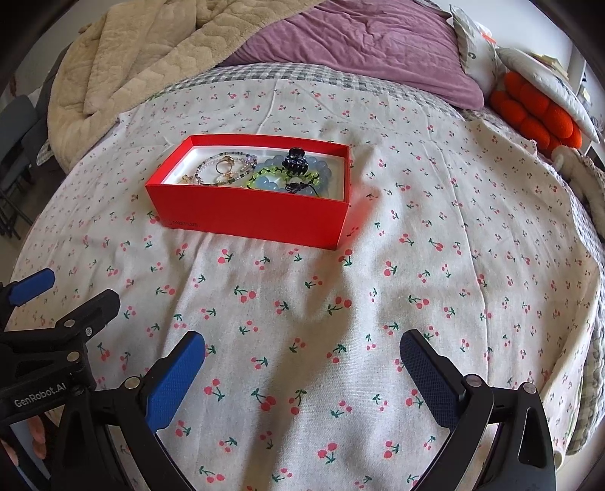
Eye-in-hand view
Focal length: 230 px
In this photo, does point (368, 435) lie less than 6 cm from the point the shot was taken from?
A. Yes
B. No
B
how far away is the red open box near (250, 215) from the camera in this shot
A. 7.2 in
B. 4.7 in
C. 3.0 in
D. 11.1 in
A
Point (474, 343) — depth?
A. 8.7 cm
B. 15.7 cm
B
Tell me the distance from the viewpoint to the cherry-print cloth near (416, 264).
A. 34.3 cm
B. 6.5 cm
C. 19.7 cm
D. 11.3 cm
C
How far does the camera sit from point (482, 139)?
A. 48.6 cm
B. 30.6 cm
B
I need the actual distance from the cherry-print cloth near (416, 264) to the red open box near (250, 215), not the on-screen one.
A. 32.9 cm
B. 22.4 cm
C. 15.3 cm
C
